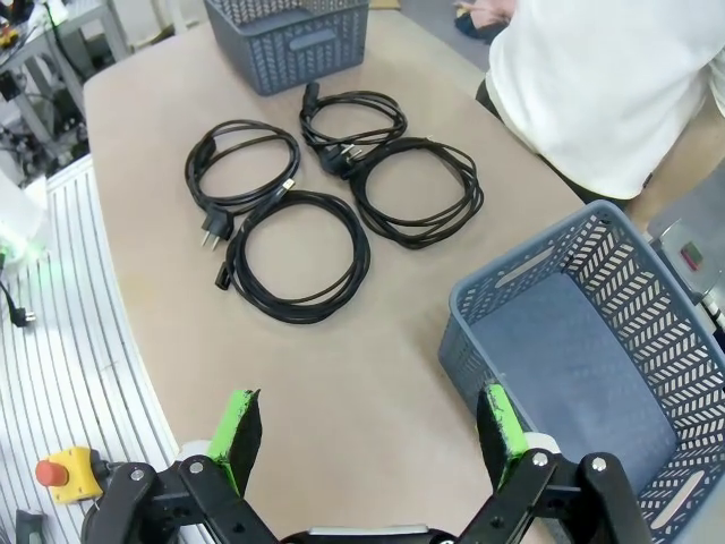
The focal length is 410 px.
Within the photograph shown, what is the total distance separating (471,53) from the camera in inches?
86.40

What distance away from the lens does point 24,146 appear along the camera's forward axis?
1.696 meters

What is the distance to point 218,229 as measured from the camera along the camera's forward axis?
0.459 m

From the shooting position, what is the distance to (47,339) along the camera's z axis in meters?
0.565

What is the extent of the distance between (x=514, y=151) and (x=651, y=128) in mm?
212

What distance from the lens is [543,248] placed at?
1.197 ft

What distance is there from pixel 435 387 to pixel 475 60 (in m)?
2.333

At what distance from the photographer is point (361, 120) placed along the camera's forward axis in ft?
1.926

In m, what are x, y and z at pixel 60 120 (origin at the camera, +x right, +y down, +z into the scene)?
(-1.644, -0.870, 1.675)

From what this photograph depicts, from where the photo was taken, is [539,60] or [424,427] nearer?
[424,427]

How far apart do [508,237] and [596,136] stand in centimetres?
20.5

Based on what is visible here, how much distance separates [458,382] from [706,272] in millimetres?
1218

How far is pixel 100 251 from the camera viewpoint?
641mm

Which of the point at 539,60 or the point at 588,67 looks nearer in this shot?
the point at 588,67

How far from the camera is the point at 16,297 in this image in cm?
60.0

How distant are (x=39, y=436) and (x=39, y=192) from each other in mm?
537

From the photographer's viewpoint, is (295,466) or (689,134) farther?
(689,134)

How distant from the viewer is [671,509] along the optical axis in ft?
0.857

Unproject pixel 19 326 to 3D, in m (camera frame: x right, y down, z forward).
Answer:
(-0.620, 0.084, 0.551)

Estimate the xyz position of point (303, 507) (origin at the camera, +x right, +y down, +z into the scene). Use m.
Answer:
(-0.057, 0.218, 0.350)

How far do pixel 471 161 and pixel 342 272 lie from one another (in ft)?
0.738
